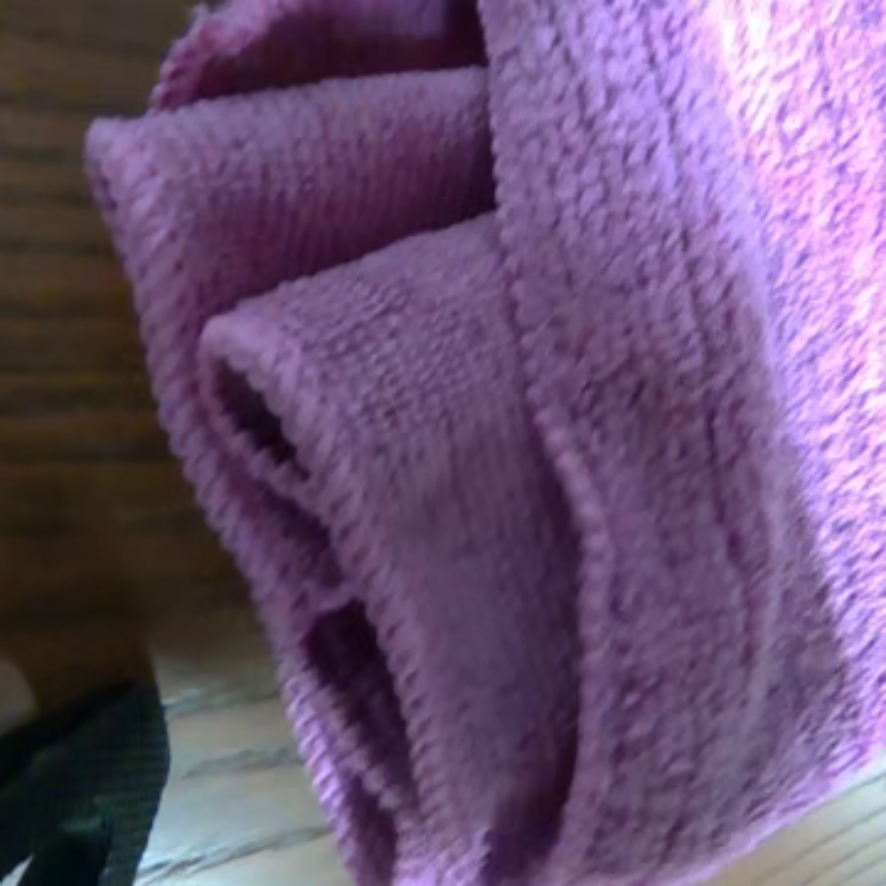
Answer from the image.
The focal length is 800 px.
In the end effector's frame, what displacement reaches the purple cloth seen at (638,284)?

Move the gripper 0.5 inches to the right, 2.0 inches up and 0.4 inches forward.

